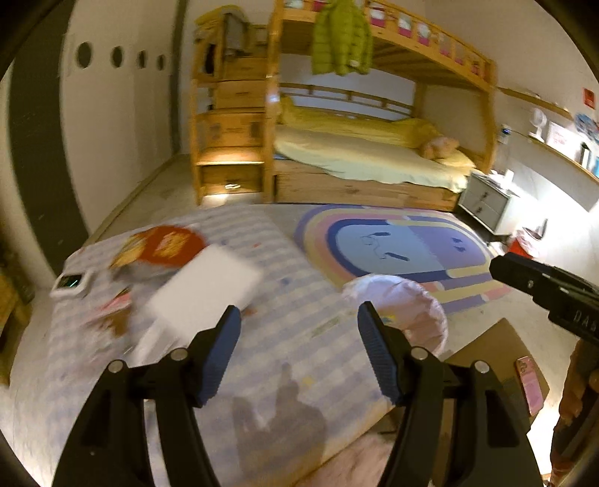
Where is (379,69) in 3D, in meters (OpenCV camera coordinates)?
(0.970, -2.222, 1.993)

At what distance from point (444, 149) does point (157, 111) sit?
2.662 meters

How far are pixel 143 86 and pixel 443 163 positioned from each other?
8.694 ft

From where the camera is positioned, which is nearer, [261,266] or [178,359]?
[178,359]

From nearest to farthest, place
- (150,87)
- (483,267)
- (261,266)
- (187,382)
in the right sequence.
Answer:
1. (187,382)
2. (261,266)
3. (483,267)
4. (150,87)

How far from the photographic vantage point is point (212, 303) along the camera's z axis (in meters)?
0.188

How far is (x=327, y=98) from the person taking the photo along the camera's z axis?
7.237 feet

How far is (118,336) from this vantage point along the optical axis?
0.689 ft

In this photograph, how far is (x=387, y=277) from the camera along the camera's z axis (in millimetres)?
569

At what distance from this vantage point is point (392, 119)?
2.411 m

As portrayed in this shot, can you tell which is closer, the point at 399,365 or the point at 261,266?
the point at 399,365

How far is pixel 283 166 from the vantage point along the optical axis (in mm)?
1282

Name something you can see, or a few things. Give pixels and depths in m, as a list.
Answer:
- lined bin [404,304]: 0.572 m
- white box [204,290]: 0.194 m
- checked table [299,330]: 0.260 m

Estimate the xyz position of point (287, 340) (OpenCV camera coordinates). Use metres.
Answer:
(-0.013, 0.098, 0.248)

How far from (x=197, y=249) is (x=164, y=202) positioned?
4.618 ft

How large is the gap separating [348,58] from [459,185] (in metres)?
1.246

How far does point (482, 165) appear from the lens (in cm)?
151.5

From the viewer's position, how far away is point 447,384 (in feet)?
0.191
